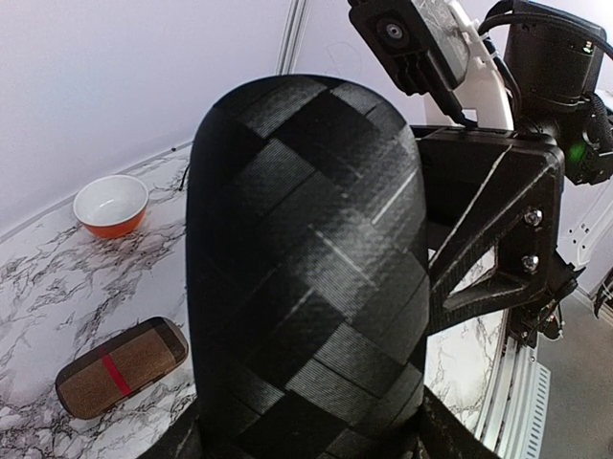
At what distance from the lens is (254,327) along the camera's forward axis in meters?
0.06

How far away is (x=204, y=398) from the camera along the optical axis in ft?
0.23

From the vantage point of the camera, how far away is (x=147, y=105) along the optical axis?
532 mm

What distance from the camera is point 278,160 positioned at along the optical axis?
0.06 m

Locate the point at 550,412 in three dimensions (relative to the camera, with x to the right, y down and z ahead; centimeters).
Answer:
(37.6, 28.0, 36.3)

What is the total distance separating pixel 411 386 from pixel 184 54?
2.185 feet

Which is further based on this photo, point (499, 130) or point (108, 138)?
point (108, 138)

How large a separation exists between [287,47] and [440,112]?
0.76 metres

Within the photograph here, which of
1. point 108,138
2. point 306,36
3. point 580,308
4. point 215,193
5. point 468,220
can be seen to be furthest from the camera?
point 306,36

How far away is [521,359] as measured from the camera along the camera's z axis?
0.43 metres

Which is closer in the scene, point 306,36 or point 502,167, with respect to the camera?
point 502,167

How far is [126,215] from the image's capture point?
43.8 centimetres

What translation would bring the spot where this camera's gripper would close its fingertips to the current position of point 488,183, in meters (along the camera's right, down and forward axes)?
(0.062, -0.072, 0.011)

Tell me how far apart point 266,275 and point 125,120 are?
0.60m

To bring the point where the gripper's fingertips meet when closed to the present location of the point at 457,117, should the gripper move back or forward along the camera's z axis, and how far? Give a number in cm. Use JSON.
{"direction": "forward", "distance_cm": 4.7}

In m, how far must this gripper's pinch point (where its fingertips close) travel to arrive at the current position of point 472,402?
0.39

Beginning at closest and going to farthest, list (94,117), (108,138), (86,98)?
(86,98) < (94,117) < (108,138)

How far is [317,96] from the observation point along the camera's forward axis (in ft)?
0.22

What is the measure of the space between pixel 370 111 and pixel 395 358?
0.06 meters

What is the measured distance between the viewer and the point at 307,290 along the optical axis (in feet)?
0.21

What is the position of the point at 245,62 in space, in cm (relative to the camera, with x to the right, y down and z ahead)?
(-16.0, -41.4, 68.7)

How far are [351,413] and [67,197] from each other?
0.62 m

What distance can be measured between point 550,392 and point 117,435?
24.12 inches

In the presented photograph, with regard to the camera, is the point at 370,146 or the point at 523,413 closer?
the point at 370,146

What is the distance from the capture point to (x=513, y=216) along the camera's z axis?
96 mm

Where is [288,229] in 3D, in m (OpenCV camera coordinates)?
(-0.005, -0.001, 0.063)

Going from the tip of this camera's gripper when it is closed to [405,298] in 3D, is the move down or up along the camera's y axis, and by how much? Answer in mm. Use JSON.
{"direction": "up", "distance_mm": 39}
